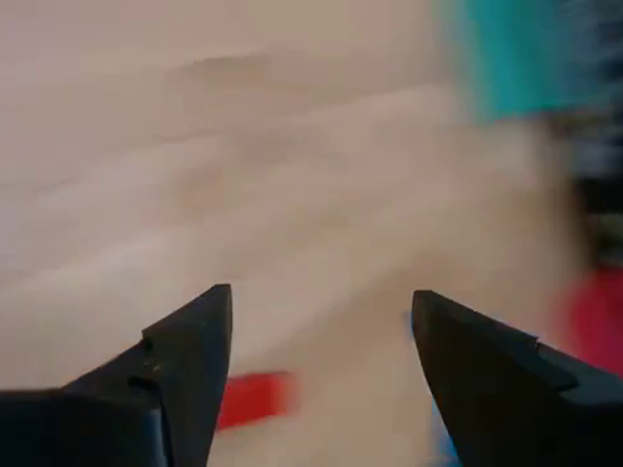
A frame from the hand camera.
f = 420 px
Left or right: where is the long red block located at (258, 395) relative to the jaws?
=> left
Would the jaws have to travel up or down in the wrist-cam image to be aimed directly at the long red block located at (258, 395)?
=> down
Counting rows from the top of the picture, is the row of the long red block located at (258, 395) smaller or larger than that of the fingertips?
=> larger
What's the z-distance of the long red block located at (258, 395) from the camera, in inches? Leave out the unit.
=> 9.9
